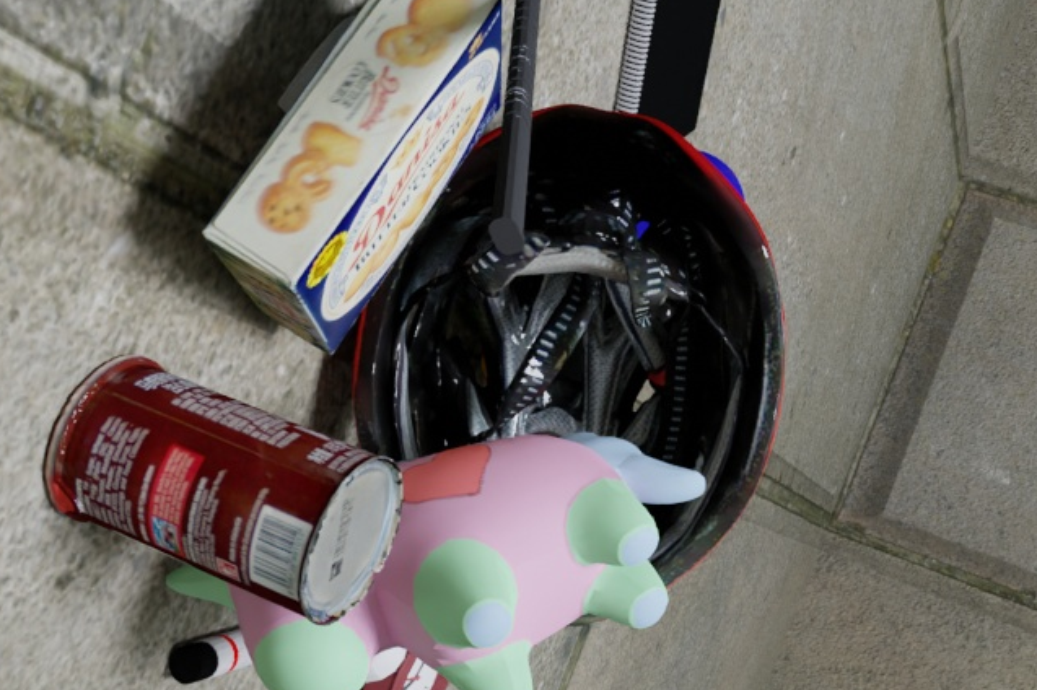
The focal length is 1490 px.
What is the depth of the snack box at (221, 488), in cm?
58.7
